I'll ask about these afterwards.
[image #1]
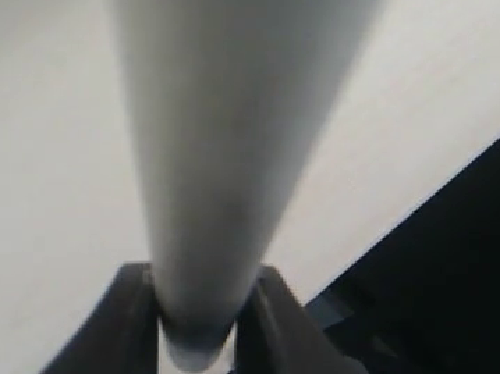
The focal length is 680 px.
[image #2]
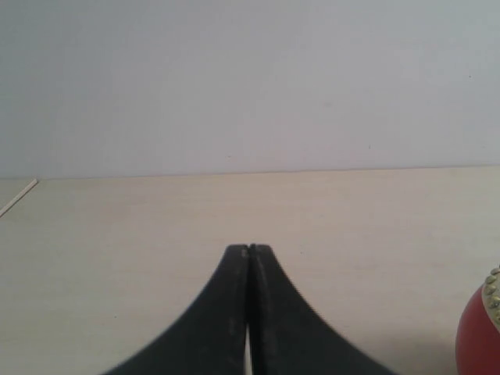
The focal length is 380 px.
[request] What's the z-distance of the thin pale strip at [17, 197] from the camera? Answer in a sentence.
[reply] Along the camera's viewing axis, the thin pale strip at [17, 197] is 64.5 cm out.
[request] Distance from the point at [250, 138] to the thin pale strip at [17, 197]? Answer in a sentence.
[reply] The distance separating the thin pale strip at [17, 197] and the point at [250, 138] is roughly 40.1 cm.
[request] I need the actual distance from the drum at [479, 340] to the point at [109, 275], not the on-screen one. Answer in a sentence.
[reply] The real-world distance between the drum at [479, 340] and the point at [109, 275] is approximately 37.6 cm.
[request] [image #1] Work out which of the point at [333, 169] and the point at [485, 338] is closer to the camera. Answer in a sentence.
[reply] Looking at the point at [333, 169] and the point at [485, 338], the camera sits closer to the point at [333, 169].
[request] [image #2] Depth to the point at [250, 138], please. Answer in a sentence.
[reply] The camera is separated from the point at [250, 138] by 67.2 cm.
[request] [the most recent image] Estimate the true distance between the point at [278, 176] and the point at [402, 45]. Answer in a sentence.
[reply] Taking depth into account, the point at [278, 176] and the point at [402, 45] are 28.9 cm apart.
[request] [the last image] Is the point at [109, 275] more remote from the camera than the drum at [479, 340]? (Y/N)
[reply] Y
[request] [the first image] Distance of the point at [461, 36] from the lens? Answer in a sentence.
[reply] The distance from the camera to the point at [461, 36] is 29.4 cm.
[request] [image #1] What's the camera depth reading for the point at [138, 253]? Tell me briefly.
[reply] The point at [138, 253] is at a depth of 29.5 cm.
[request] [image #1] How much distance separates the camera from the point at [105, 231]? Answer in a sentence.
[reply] The range from the camera to the point at [105, 231] is 29.1 cm.
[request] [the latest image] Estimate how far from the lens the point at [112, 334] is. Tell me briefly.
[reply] The point at [112, 334] is at a depth of 37.7 cm.
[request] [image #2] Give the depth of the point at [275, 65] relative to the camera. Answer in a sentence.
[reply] The distance between the lens and the point at [275, 65] is 61.0 cm.
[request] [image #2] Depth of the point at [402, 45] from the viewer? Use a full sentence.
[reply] The distance from the camera to the point at [402, 45] comes out to 59.8 cm.
